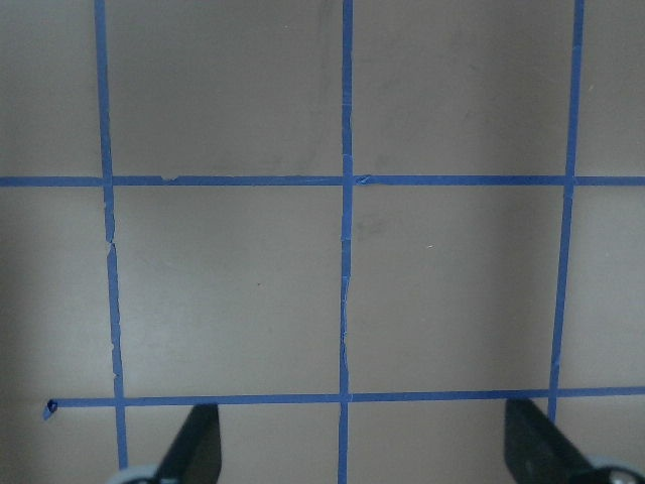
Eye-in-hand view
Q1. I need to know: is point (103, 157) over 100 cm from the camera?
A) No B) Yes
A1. A

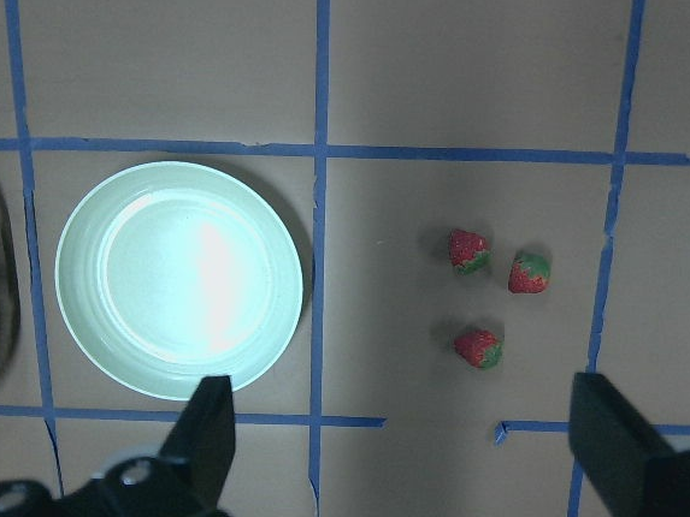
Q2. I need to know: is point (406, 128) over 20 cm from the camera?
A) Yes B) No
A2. A

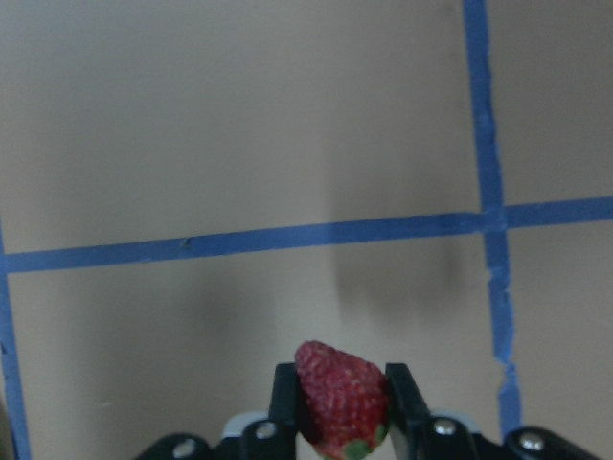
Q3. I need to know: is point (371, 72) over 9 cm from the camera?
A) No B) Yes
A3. B

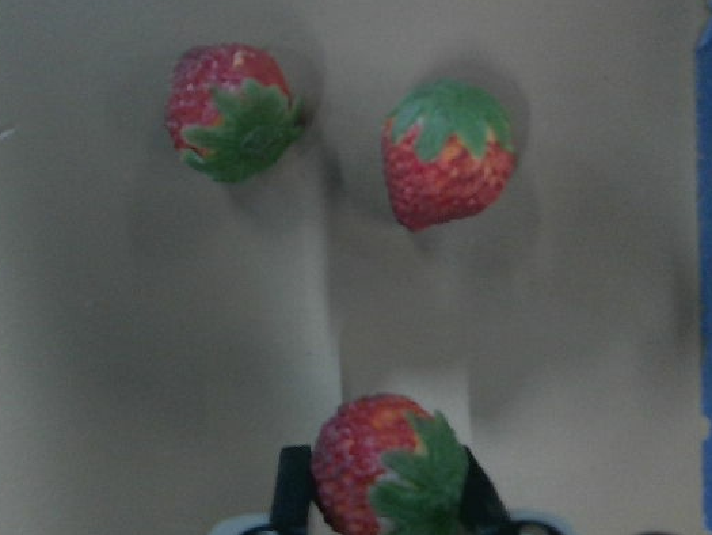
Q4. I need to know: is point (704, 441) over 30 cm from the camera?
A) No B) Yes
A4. A

